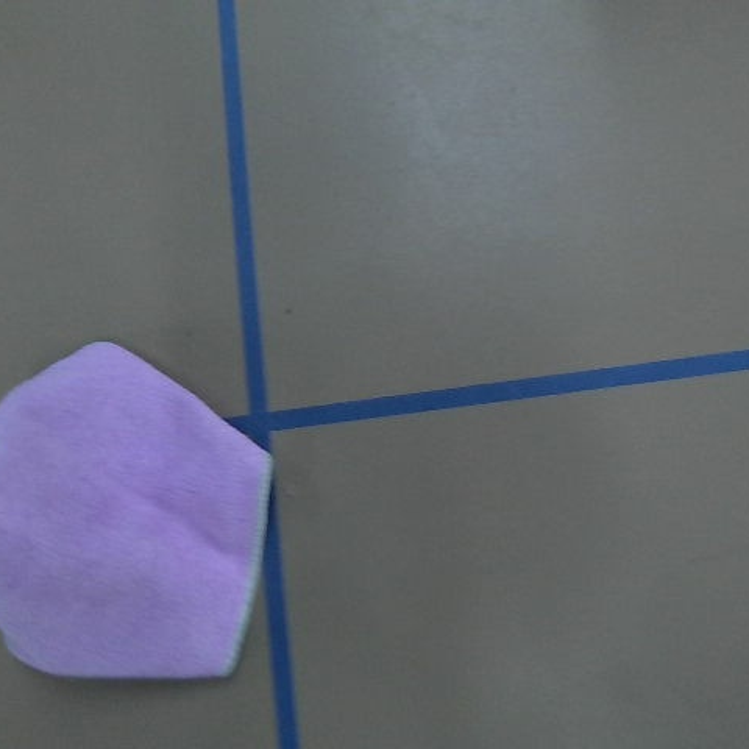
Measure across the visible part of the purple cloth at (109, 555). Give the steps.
Physical size ≈ 15.3 cm
Edge pixels: (97, 675), (130, 354)
Apparent size = √((130 − 97)² + (675 − 354)²) = 323 px
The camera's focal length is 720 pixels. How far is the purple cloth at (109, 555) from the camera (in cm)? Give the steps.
Depth = focal length × physical size ÷ apparent size = 720 × 15.3 ÷ 323 = 34.1 cm
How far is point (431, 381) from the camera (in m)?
0.372
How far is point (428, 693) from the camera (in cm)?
34.8
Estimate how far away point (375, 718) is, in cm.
34.8
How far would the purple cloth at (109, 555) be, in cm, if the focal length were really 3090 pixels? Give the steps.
Depth = focal length × physical size ÷ apparent size = 3090 × 15.3 ÷ 323 = 146.4 cm
